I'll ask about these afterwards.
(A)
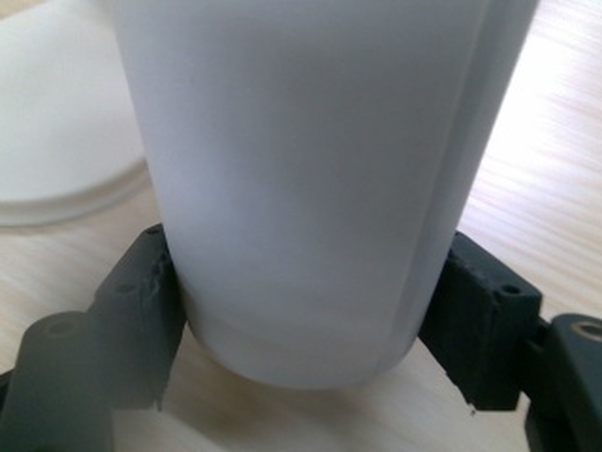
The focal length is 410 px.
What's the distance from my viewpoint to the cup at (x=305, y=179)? 0.05 metres
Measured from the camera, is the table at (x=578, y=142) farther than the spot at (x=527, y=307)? yes
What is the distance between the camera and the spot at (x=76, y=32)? 0.17 metres
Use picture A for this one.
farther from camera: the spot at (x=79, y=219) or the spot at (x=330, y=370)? the spot at (x=79, y=219)
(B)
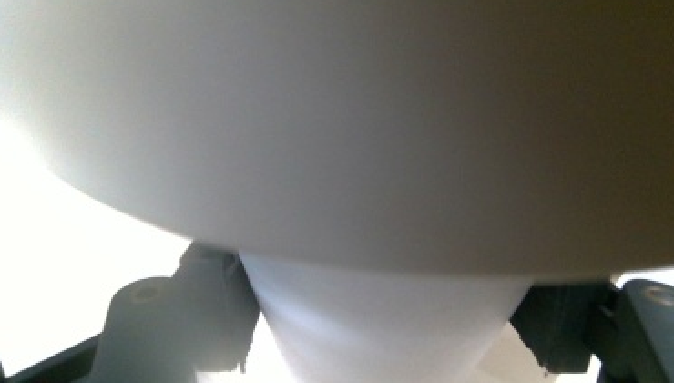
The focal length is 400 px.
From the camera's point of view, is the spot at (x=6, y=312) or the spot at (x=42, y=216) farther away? the spot at (x=42, y=216)
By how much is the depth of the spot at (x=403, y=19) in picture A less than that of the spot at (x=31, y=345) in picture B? 0.17 metres
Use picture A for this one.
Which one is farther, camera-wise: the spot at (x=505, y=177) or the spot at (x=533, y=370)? the spot at (x=505, y=177)
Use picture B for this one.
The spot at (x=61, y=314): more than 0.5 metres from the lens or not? no
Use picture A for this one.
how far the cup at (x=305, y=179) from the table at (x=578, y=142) 0.20 metres
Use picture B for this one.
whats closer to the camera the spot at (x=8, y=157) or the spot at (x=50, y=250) the spot at (x=50, y=250)
